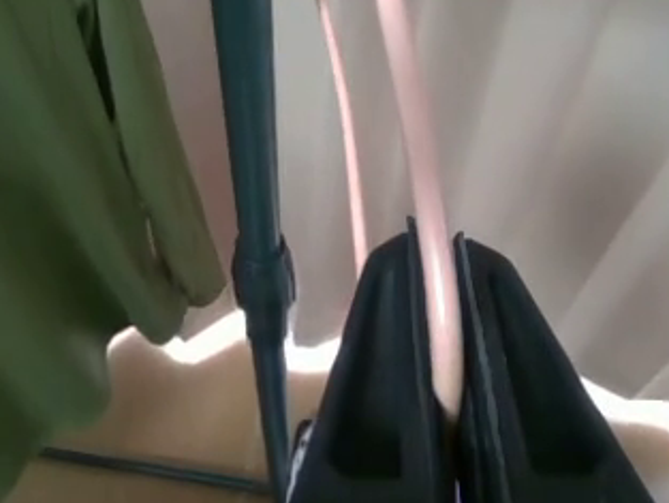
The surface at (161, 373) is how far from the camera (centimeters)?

107.7 centimeters

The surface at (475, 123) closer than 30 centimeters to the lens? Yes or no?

No

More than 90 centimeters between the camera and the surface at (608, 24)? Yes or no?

No

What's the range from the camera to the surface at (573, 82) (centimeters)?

60.2 centimeters

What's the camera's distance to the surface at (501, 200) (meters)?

0.760 meters

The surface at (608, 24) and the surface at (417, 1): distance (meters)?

0.152 meters

